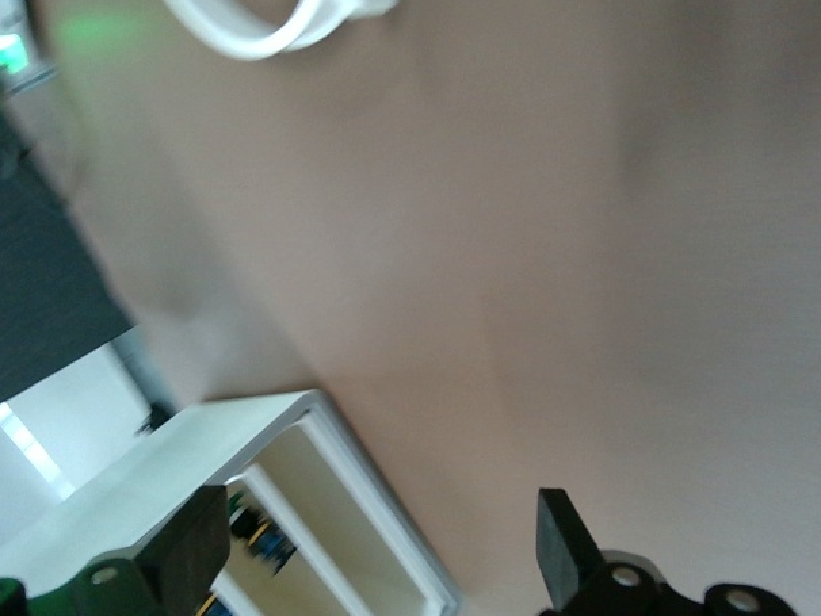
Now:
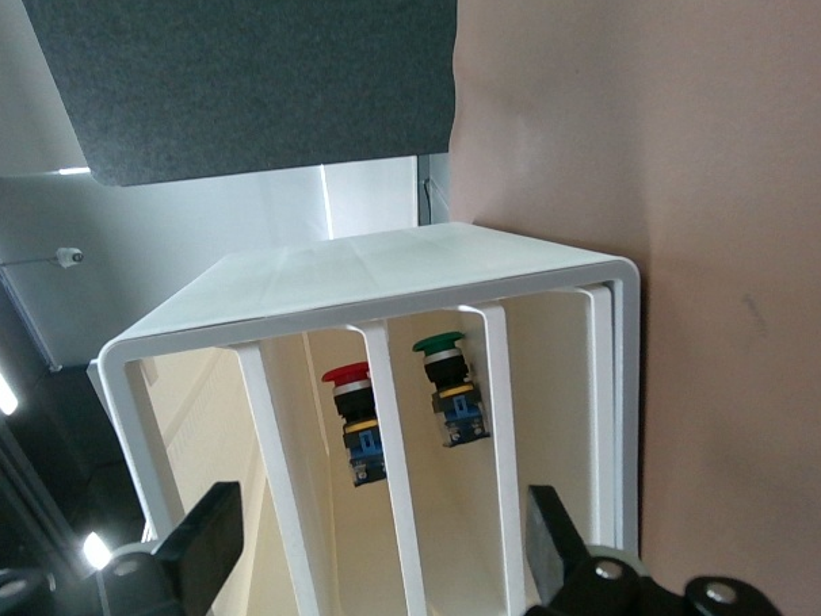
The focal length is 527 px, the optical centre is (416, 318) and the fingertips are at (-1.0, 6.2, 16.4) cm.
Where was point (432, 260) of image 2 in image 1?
[189, 458]
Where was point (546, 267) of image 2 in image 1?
[270, 420]
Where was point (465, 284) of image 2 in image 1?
[225, 464]
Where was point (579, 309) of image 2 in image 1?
[303, 434]
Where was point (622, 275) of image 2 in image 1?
[314, 400]
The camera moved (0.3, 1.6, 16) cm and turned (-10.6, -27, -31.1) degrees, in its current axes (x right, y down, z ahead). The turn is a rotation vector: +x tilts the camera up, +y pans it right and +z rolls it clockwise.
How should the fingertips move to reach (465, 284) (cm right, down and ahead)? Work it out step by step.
Match in image 1: (225, 464)
Lens distortion: small
Corrected for the turn = (225, 464) rotated by (10.6, 27, 31.1) degrees = (454, 315)
Shift in y = 315 - 284 = 31 px
Pixels from centre = 315 - 318 = -3 px
Depth = (focal length * move down - pixels from centre * move ahead) / shift = (527 * 1.6 - (-3) * 16) / 31 = (843.2 - (-48)) / 31 = 891.2 / 31 = 28.7 cm
Right of the camera = (x - centre x) * depth / focal length = (465 - 416) * 28.7 / 527 = 2.7 cm
Down from the camera = (y - centre y) * depth / focal length = (284 - 318) * 28.7 / 527 = -1.9 cm
From the fingertips = (right, down, depth) - fingertips = (2.7, -1.9, 28.7) - (-1.0, 6.2, 16.4) = (3.7, -8.1, 12.3) cm
Between the fingers? no
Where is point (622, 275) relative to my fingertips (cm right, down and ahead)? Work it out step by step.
Match in image 1: (314, 400)
Lens distortion: small
Corrected for the turn = (314, 400) rotated by (10.6, 27, 31.1) degrees = (554, 308)
Shift in x = 554 - 622 = -68 px
Pixels from centre = 554 - 416 = 138 px
Depth = (focal length * move right - pixels from centre * move ahead) / shift = (527 * 0.3 - 138 * 16) / (-68) = (158.1 - 2208) / (-68) = -2049.9 / (-68) = 30.1 cm
Right of the camera = (x - centre x) * depth / focal length = (622 - 416) * 30.1 / 527 = 11.8 cm
Down from the camera = (y - centre y) * depth / focal length = (275 - 318) * 30.1 / 527 = -2.5 cm
From the fingertips = (right, down, depth) - fingertips = (11.8, -2.5, 30.1) - (-1.0, 6.2, 16.4) = (12.8, -8.7, 13.7) cm
Between the fingers? no
